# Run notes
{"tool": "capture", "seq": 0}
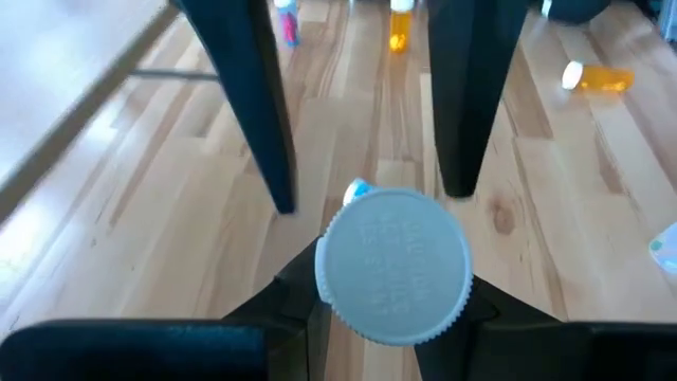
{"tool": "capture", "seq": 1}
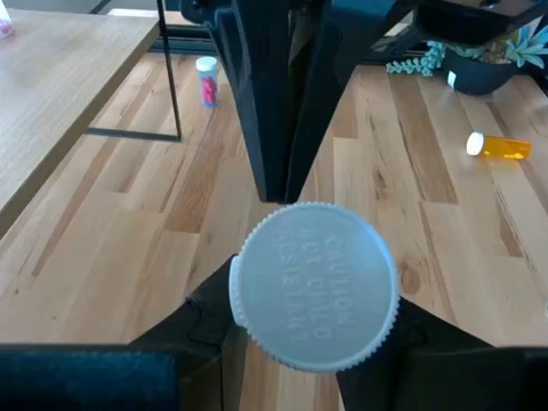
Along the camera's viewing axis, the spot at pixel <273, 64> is 0.107m out.
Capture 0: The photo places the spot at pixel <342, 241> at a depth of 0.063m.
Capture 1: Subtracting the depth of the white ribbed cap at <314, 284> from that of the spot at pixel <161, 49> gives 0.563m.
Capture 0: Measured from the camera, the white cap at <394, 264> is 0.062m away.
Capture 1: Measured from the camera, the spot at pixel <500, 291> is 0.332m away.
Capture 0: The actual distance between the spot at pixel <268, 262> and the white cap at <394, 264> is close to 0.225m.
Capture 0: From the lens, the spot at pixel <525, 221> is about 0.289m away.
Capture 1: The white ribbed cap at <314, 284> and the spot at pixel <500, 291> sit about 0.338m from each other.
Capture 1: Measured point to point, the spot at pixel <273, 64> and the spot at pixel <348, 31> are 0.027m apart.
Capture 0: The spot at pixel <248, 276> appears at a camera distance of 0.265m.
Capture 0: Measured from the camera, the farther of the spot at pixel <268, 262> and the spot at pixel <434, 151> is the spot at pixel <434, 151>.
